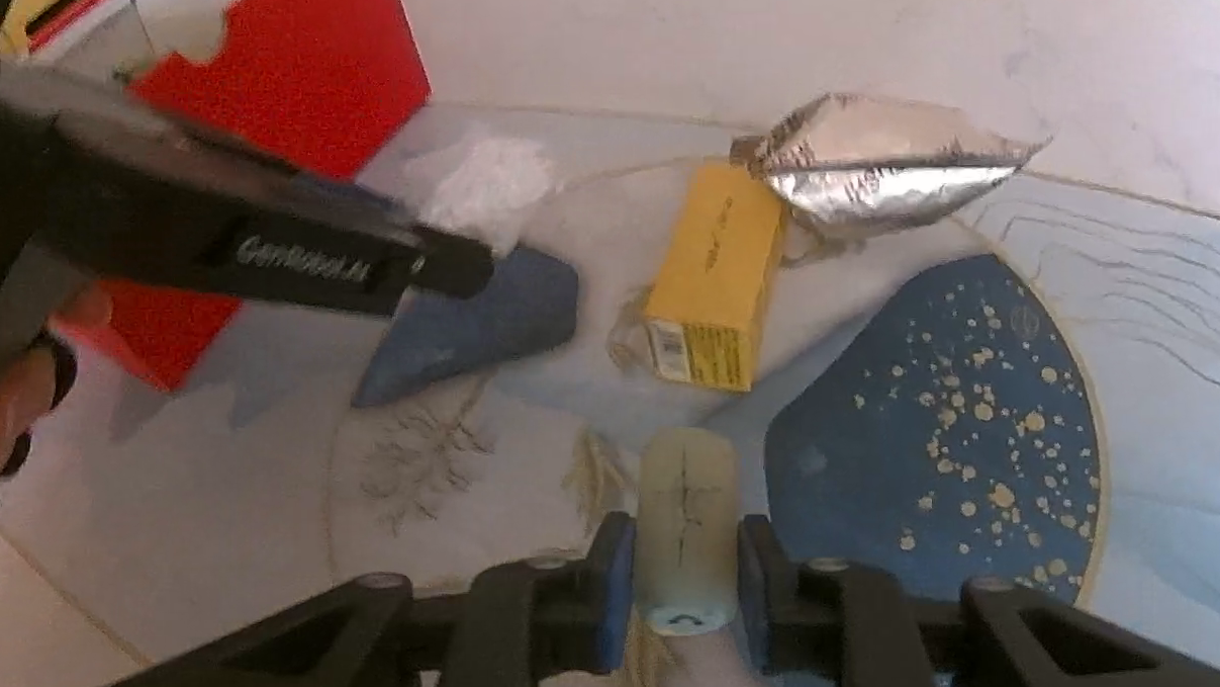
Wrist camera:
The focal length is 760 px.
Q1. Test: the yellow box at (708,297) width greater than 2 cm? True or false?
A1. True

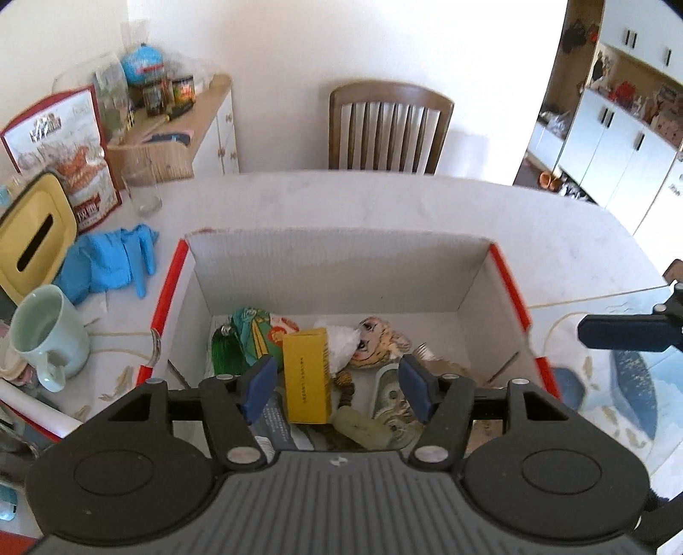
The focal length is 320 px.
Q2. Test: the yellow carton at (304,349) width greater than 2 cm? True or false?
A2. True

